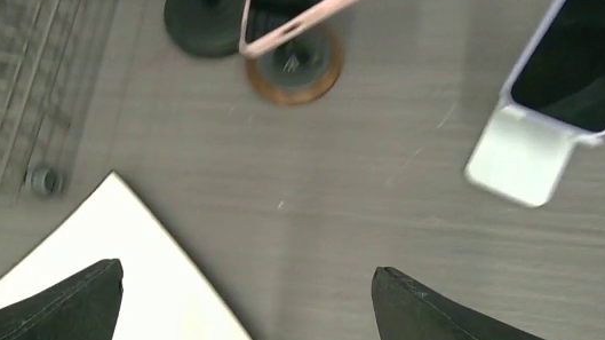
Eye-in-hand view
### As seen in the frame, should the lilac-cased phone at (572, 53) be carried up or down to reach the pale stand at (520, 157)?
down

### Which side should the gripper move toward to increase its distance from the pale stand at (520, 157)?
left

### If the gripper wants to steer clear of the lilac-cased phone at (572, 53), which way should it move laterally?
left

